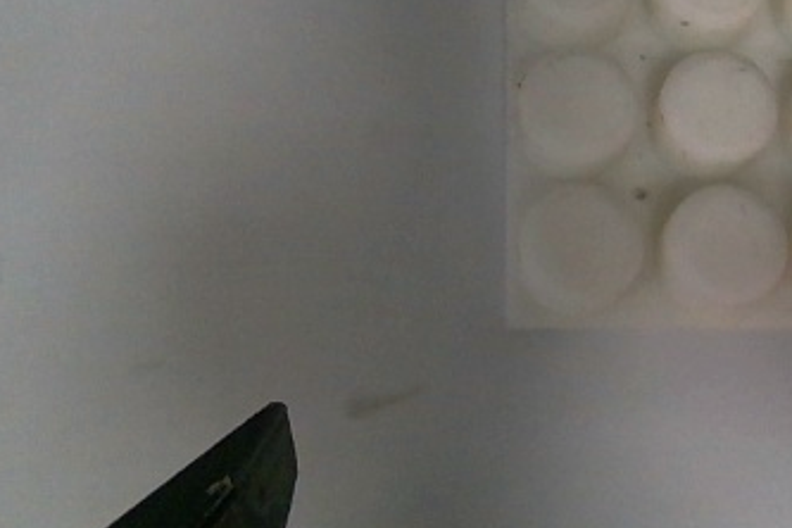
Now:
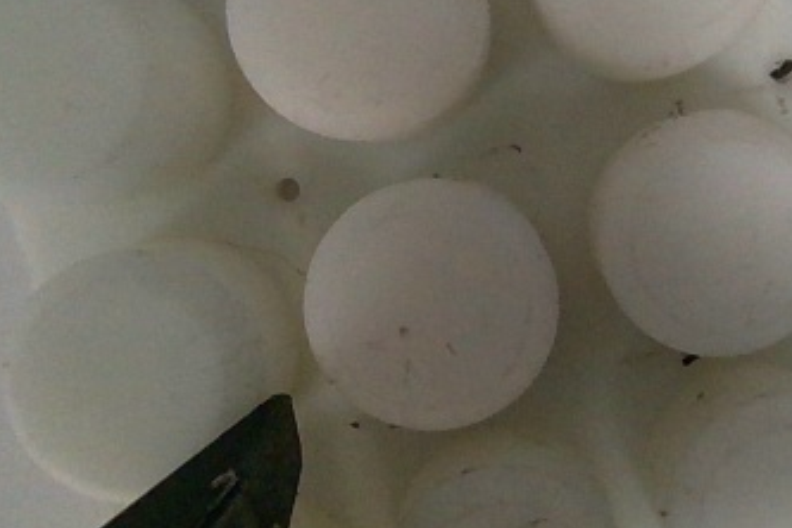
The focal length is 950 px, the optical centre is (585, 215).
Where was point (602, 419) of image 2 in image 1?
[320, 156]
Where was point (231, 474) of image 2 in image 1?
on the gripper
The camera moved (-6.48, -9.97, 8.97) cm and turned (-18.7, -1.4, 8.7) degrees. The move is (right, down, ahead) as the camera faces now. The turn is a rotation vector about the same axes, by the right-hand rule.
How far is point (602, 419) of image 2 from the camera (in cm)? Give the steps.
Same point in image 1: (320, 156)
Lens distortion: small
Without the rotation = (320, 156) rotated by (18.7, 1.4, -8.7) degrees = (296, -127)
Shift in y = -127 - 419 = -546 px
Pixels from centre = -127 - 215 = -342 px
Depth = (focal length · move down - pixels from centre · move ahead) / shift = (950 · (-9.97) - (-342) · 8.97) / (-546) = (-9471.5 - (-3067.74)) / (-546) = -6403.76 / (-546) = 11.7 cm
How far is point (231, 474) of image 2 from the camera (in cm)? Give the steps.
Same point in image 1: it moves with the camera, so can't triangulate
Estimated depth ≈ 8.5 cm
